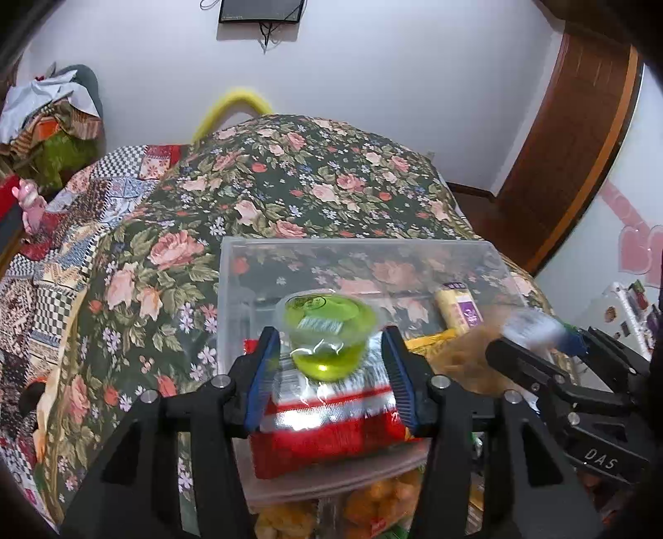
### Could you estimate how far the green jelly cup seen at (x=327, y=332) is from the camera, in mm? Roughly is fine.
110

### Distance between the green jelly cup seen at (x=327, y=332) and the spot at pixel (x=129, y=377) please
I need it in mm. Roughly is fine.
184

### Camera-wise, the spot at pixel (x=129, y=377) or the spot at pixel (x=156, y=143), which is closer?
spot at pixel (x=129, y=377)

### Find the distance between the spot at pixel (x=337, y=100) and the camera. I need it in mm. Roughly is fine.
1225

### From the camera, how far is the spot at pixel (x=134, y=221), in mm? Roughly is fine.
262

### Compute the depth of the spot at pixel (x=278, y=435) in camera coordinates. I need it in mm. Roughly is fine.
118

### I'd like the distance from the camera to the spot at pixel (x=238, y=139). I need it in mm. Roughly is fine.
466

